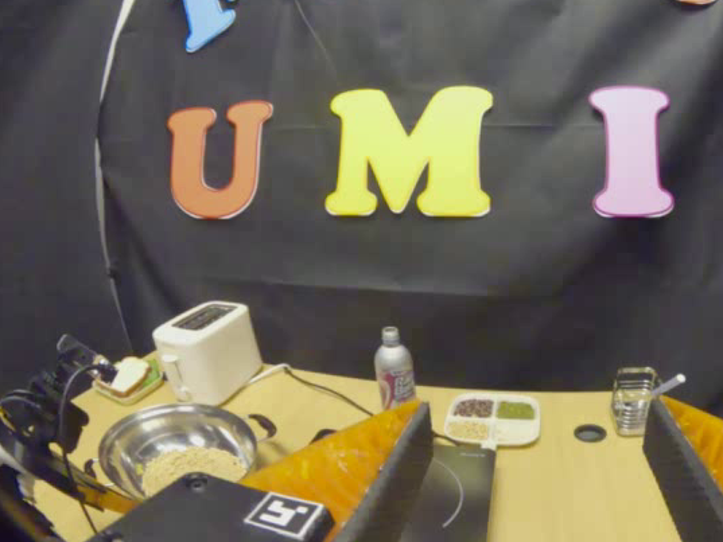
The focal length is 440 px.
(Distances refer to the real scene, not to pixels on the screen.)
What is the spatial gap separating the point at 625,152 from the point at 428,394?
0.67 m

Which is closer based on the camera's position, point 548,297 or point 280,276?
point 548,297

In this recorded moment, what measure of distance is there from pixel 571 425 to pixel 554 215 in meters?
0.45

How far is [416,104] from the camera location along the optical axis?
82.5cm

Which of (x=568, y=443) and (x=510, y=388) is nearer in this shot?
(x=568, y=443)

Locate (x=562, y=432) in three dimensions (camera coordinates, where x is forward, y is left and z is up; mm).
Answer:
(626, -309, -317)

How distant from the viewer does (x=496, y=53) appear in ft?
2.44

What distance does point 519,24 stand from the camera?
27.96 inches

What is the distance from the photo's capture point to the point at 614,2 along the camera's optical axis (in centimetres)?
60.6

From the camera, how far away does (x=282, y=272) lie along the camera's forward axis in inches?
39.84

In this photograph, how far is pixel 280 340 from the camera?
106.6 cm

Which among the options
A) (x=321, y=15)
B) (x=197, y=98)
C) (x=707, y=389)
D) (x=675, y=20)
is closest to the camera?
(x=675, y=20)

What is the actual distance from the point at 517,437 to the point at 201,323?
2.116ft

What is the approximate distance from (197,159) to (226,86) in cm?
21.1

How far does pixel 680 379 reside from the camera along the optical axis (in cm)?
48.4

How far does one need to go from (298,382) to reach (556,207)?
690 mm

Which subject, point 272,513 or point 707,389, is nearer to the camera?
point 272,513

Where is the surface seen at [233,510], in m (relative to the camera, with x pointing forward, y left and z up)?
(0.081, 0.036, -0.059)

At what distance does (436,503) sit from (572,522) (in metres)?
0.17

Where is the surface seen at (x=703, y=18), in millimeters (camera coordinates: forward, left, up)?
(528, -634, 604)

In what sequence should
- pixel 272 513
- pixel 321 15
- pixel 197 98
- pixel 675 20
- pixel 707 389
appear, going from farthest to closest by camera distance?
pixel 197 98
pixel 321 15
pixel 707 389
pixel 675 20
pixel 272 513

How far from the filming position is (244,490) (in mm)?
91

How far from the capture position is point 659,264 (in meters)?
0.71
